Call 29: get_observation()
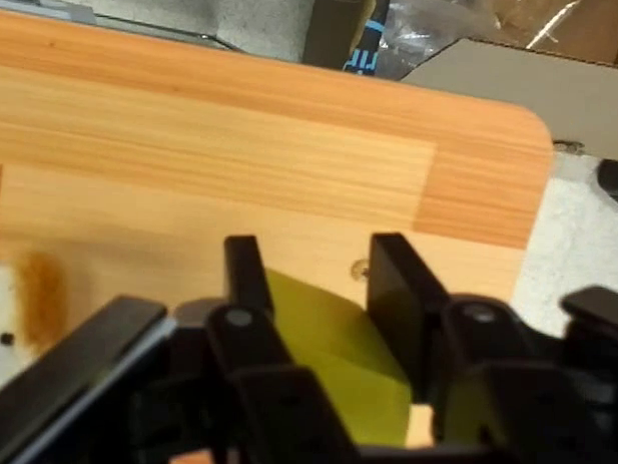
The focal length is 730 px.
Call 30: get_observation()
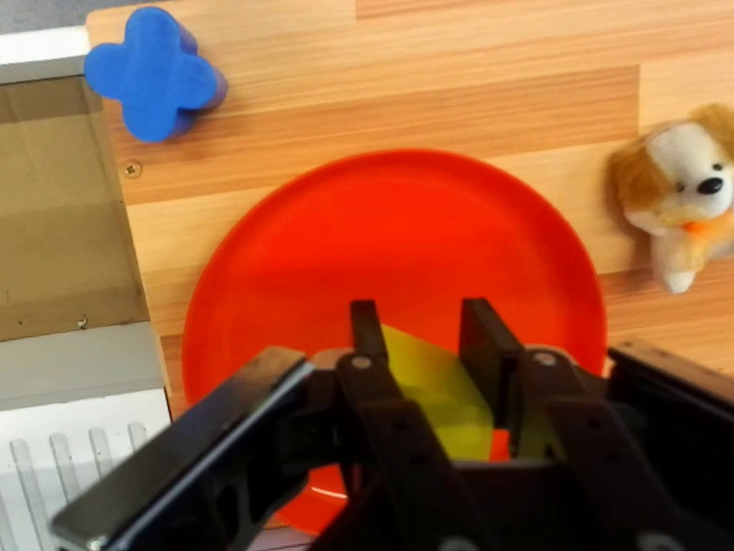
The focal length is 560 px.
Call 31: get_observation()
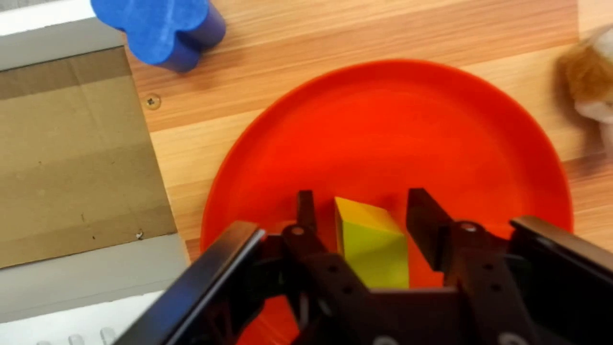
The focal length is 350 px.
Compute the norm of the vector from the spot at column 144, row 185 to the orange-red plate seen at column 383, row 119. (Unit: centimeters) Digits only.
20.3
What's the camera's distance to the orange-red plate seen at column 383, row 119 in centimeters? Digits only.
17.8
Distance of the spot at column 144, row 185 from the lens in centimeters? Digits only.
28.3
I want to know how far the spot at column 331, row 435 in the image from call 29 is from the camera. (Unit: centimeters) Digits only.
8.9
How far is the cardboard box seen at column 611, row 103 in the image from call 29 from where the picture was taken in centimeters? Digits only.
54.1
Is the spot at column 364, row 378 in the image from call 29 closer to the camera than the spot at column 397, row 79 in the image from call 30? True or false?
True.
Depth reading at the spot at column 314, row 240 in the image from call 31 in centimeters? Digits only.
11.9
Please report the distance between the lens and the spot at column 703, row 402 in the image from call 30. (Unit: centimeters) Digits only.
11.4
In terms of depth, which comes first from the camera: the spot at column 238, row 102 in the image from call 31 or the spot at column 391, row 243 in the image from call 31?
spot at column 391, row 243 in the image from call 31
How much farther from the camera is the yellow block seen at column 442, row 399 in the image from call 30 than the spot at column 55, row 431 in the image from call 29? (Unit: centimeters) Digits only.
5.3
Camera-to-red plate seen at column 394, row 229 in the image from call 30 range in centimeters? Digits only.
24.5
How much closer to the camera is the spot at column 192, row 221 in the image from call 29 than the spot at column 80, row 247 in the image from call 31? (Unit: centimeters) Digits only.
6.1
